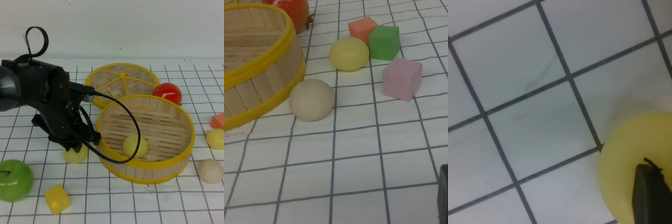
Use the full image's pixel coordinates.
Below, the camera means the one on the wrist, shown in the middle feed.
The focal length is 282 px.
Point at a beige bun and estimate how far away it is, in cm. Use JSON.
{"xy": [311, 99], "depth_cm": 30.6}
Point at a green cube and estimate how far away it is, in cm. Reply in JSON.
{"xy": [385, 42], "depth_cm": 38.0}
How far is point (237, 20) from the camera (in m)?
0.434
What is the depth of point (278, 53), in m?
0.317
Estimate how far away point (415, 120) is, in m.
0.304
